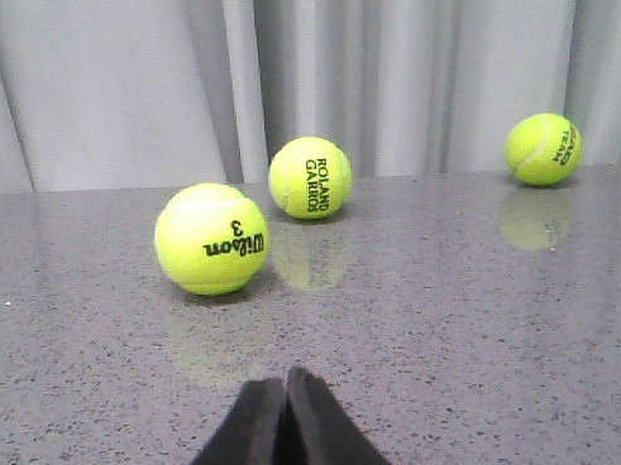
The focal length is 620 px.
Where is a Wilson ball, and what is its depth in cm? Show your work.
Location: (213, 239)
Edge pixels: (154, 239), (268, 239)
Apparent size = 268 - 154 = 114 px
Actual size ~ 6.7 cm
Distance from the camera = focal length * actual size / apparent size = 620 * 6.7 / 114 = 36.4 cm
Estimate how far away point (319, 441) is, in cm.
9.2
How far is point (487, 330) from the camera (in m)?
0.33
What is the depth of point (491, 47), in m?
0.61
